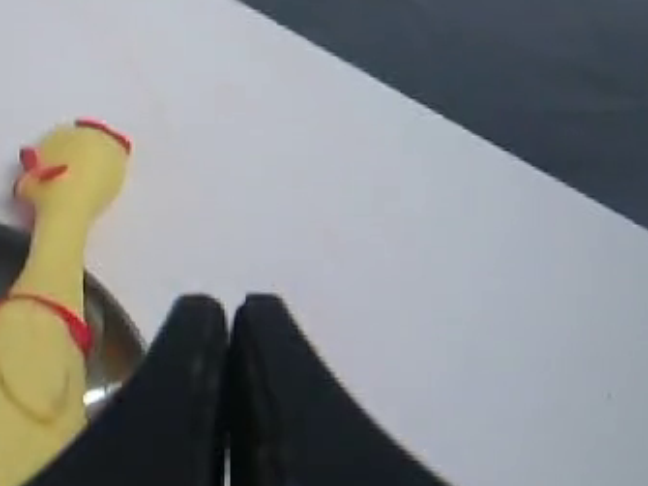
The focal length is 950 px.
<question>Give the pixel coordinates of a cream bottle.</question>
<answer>no cream bottle in view</answer>
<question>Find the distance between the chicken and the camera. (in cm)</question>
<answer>31.8 cm</answer>
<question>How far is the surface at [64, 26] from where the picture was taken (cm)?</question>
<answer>59.4 cm</answer>
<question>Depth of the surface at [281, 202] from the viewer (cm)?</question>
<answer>55.9 cm</answer>
